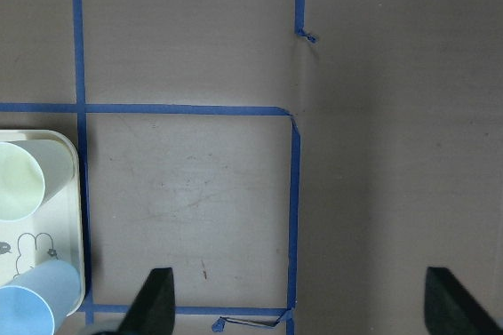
Would the centre of the photo get closer to the blue cup at <26, 314> if the blue cup at <26, 314> were nudged slightly rightward? Yes
With the camera held level facing south, which way from centre lies the green cup at <12, 180>, west or east? East
Going to the blue cup at <26, 314> and then back again, does the gripper move leftward first, in the camera's view? Yes
